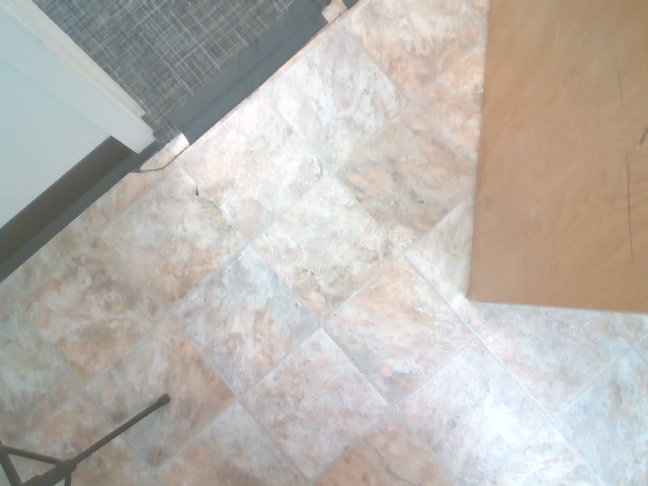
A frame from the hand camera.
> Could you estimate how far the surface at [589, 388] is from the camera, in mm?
Around 1042 mm.
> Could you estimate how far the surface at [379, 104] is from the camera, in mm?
Around 1067 mm.
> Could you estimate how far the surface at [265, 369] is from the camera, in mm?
Around 1046 mm.
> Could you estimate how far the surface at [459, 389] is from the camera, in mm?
Around 1045 mm.
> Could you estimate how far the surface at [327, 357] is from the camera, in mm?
Around 1046 mm.
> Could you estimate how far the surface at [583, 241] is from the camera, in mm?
Around 640 mm.
